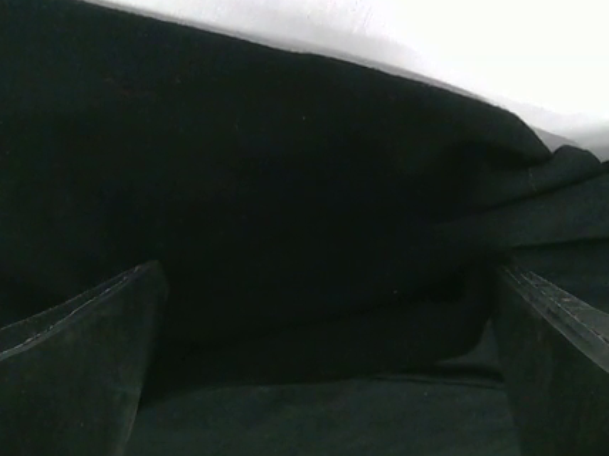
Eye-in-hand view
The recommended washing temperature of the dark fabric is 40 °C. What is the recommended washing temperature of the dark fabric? 40 °C
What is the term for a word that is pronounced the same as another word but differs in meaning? Such a word is called a homophone.
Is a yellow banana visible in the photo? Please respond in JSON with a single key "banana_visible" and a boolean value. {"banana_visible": false}
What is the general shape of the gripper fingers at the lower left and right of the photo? Tapered and wedge-like
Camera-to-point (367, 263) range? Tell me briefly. Its depth is about 15.5 cm.
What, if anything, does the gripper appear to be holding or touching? The gripper appears to be touching dark fabric, although it is not clear that it has a firm hold on it.
